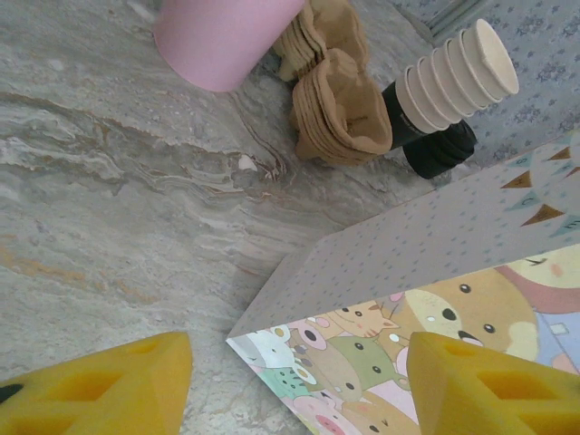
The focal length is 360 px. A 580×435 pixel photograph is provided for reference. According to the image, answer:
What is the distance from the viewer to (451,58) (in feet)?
1.200

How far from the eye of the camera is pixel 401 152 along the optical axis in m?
0.565

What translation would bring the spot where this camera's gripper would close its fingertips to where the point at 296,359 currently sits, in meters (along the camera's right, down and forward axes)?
(0.000, 0.065, 0.157)

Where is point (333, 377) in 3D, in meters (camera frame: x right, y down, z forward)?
(0.027, 0.107, 0.238)

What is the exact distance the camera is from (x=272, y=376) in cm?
27.8

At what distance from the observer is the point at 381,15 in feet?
2.276

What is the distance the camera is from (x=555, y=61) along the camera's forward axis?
70.3 centimetres

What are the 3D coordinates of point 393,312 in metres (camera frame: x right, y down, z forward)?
(0.053, 0.050, 0.188)

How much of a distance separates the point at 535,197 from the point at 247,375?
24.7 cm

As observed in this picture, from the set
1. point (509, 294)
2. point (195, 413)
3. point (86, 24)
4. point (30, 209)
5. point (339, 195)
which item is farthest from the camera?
point (339, 195)

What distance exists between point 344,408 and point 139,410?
0.715 ft

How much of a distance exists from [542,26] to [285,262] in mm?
775

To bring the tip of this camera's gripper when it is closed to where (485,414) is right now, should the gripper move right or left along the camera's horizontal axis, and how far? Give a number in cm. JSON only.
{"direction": "right", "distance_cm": 2.9}

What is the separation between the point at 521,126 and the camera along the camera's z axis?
75.1cm

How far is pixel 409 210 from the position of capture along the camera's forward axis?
0.256 metres

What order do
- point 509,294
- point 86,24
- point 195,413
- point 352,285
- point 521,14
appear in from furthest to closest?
point 521,14 > point 86,24 > point 195,413 > point 352,285 > point 509,294

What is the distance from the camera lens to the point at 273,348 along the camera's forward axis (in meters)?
0.257

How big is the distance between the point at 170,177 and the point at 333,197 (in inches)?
7.85

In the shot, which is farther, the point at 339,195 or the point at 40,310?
the point at 339,195

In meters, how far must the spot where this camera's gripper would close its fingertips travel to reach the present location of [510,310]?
0.111

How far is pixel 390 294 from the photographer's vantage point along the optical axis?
18.6cm

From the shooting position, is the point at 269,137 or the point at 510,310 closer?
the point at 510,310

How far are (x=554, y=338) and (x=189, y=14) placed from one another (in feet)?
1.113

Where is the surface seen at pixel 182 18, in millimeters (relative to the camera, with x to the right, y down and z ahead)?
(-98, -176, 310)

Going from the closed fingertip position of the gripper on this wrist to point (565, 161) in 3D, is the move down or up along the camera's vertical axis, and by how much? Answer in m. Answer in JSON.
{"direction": "up", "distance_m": 0.064}

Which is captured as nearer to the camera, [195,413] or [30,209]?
[30,209]

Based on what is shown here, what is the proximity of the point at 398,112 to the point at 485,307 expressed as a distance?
12.32 inches
